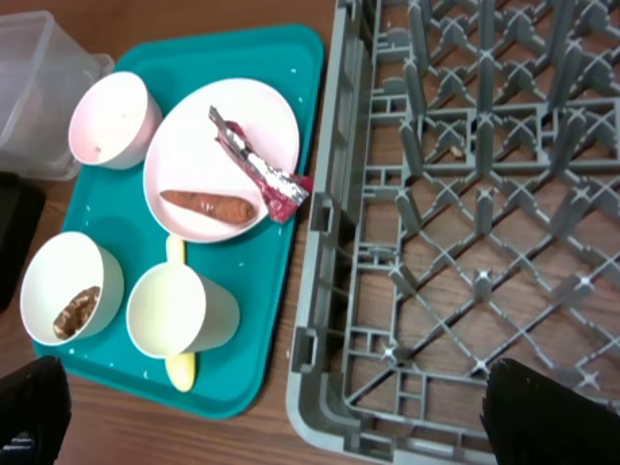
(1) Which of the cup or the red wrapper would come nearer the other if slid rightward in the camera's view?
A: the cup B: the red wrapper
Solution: A
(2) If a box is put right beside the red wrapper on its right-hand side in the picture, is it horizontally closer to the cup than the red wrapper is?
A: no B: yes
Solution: A
